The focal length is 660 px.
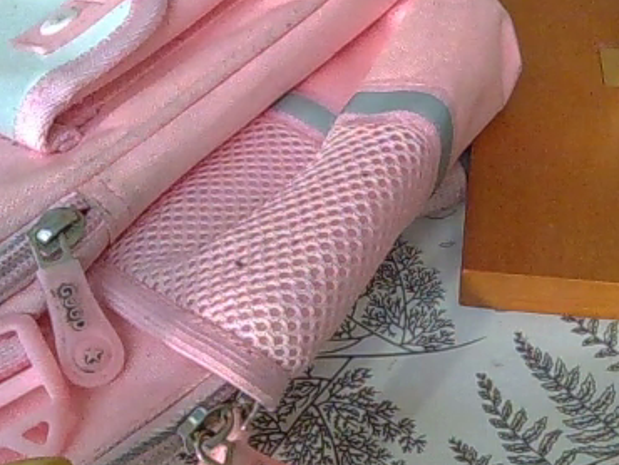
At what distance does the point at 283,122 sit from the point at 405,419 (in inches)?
3.74

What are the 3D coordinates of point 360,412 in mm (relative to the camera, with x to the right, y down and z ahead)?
(14, 50, 179)

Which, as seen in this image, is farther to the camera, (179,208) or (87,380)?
(179,208)

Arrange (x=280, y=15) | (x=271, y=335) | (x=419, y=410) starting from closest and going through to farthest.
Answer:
(x=271, y=335) → (x=419, y=410) → (x=280, y=15)

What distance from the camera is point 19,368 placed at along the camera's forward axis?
158 mm

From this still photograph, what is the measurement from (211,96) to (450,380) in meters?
0.11

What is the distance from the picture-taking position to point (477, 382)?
0.18 meters

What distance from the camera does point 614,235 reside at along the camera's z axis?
0.612 feet

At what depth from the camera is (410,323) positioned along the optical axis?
195 millimetres

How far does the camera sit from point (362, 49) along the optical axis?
0.22 meters

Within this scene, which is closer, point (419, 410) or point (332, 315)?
point (332, 315)

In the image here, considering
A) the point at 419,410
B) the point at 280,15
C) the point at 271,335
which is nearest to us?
the point at 271,335

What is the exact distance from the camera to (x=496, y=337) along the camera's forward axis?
188mm

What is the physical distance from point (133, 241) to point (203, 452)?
64 millimetres

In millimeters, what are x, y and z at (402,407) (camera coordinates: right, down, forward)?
(26, 48, 178)

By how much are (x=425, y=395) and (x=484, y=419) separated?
1.7cm

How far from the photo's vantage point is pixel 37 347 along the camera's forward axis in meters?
0.16

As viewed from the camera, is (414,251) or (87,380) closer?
(87,380)

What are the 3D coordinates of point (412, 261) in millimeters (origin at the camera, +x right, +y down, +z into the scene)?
(34, 10, 211)

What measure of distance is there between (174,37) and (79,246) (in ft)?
0.27

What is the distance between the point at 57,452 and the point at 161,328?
0.109 ft

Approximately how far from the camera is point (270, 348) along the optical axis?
0.15 metres

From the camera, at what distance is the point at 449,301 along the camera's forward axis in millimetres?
199
